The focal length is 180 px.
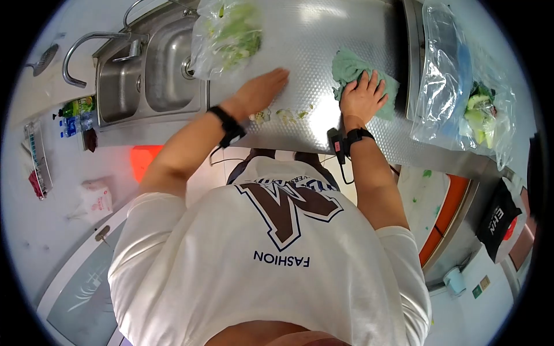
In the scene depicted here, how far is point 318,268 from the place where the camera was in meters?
0.17

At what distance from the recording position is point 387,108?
37.8 cm

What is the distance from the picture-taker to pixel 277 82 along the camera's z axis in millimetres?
388

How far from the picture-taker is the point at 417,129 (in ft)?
1.03

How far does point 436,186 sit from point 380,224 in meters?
0.76

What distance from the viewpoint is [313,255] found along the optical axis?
0.613 ft

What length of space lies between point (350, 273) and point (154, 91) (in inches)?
29.18

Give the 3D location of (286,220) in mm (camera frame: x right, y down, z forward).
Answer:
(17, 51, 217)

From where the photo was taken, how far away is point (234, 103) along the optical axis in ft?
1.14

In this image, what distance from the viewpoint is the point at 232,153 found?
4.297 ft

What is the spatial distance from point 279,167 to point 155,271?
0.36 meters

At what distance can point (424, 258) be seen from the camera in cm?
63.4

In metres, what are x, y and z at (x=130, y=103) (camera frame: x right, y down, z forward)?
(-0.775, -0.413, 0.665)

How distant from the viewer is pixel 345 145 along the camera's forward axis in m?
0.38

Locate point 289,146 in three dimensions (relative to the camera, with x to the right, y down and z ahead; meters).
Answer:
(0.058, -0.112, 0.595)

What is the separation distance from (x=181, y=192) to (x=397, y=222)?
0.37m
